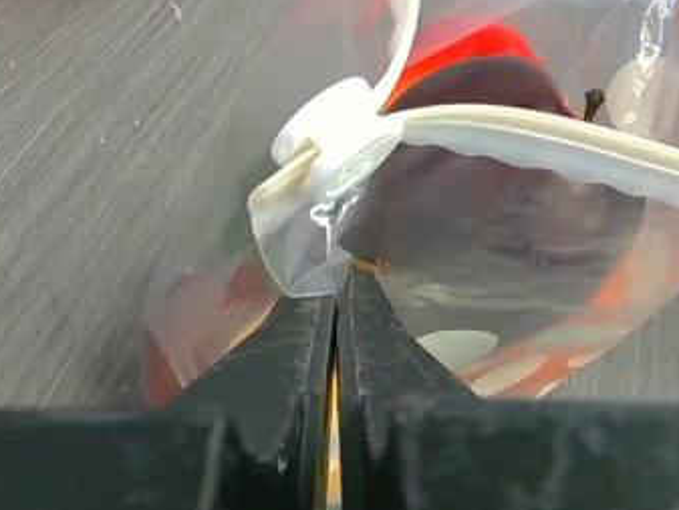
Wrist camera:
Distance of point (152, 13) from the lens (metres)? About 0.424 m.
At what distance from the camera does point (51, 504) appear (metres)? About 0.033 m.
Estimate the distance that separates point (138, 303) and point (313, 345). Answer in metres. About 0.243 m.
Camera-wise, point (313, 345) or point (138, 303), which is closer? Point (313, 345).
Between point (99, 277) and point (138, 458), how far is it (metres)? About 0.311 m.
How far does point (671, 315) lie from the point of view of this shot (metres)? About 0.468 m.
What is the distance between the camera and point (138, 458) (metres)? About 0.034 m.
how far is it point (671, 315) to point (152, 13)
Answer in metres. About 0.346 m.
